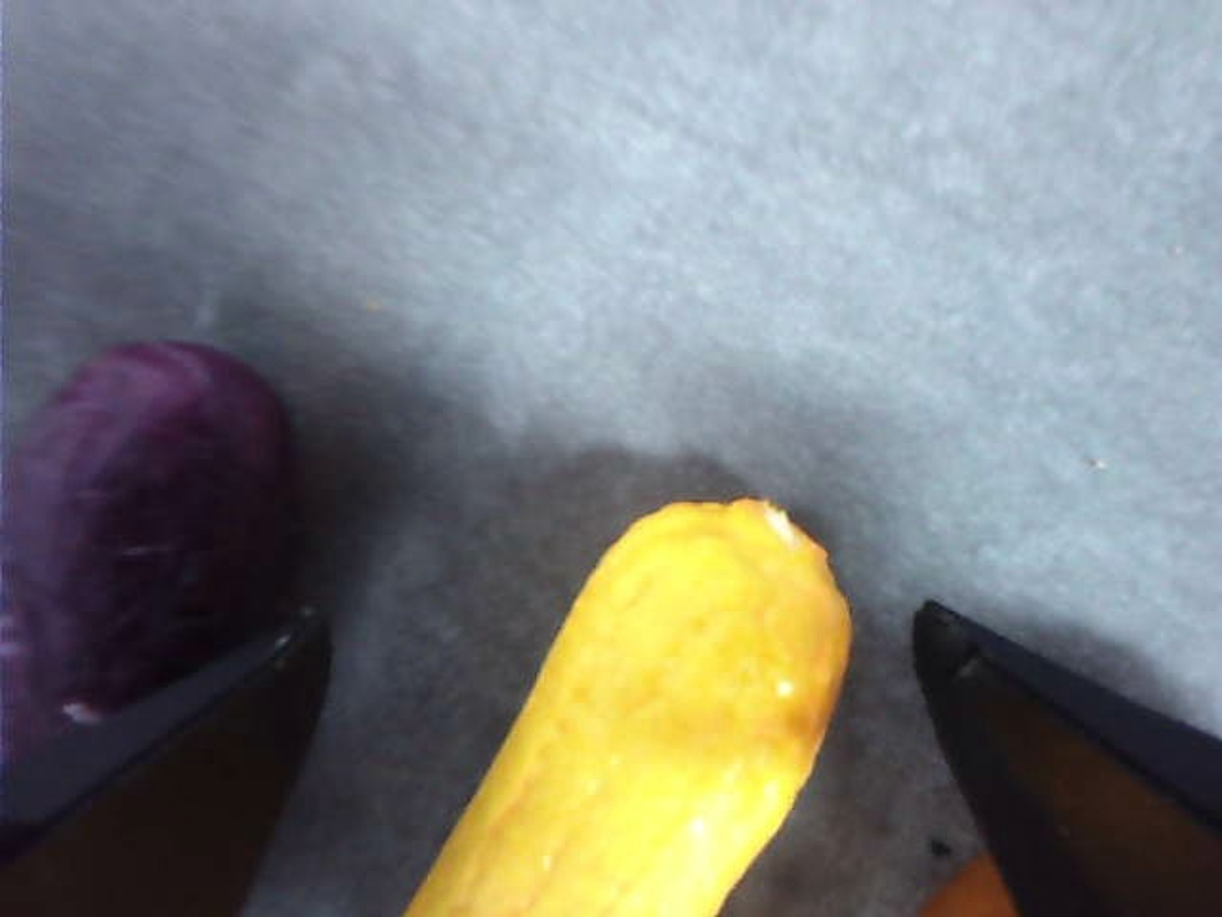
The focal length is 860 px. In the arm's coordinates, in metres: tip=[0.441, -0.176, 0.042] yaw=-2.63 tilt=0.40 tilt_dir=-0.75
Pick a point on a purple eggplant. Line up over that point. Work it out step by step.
Purple eggplant: pixel (136, 514)
Where the gripper would land: (625, 635)
Offset right in the image ~ -0.071 m
Offset up in the image ~ 0.019 m
Image right, in the arm's axes = (cos(yaw), sin(yaw)) = (cos(-2.63), sin(-2.63)) = (-0.872, -0.490)
Image up, in the arm's axes = (-sin(yaw), cos(yaw)) = (0.490, -0.872)
Move = offset right * image right + offset up * image up = -0.071 * (-0.872, -0.490) + 0.019 * (0.490, -0.872) = (0.071, 0.018) m
Target = tip + move = (0.441, -0.176) + (0.071, 0.018) = (0.512, -0.158) m
Length of the move = sqrt(0.071**2 + 0.018**2) = 0.073 m
Lined up already (within 0.02 m)? 0.073 >= 0.02, so no
